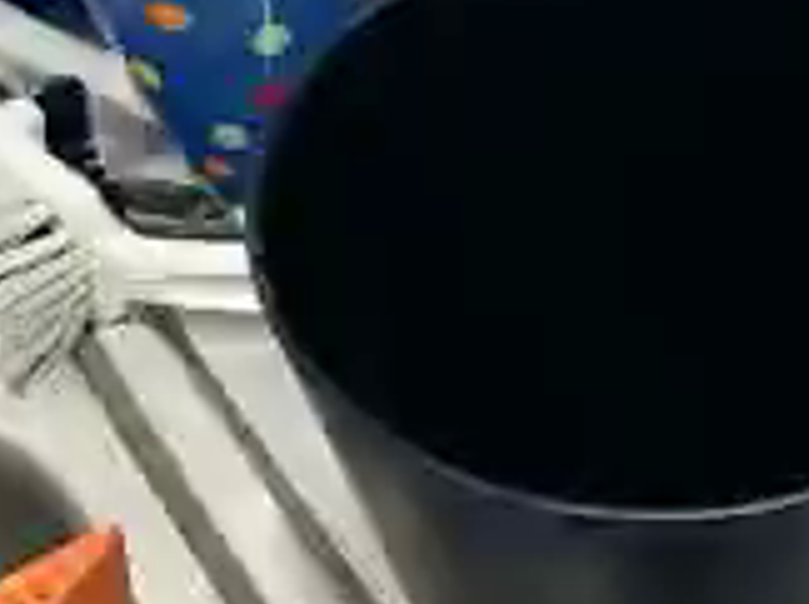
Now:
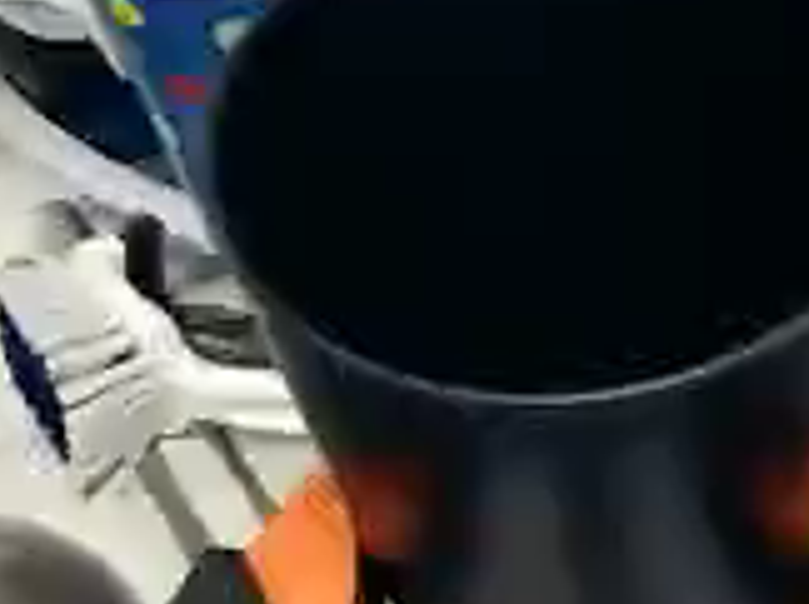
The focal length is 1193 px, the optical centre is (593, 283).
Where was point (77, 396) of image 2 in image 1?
out of view
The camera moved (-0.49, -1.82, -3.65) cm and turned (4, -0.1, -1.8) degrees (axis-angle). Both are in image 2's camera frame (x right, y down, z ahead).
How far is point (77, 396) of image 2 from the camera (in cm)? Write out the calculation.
Match in image 1: out of view, so can't triangulate
Estimated depth ≈ 32.5 cm
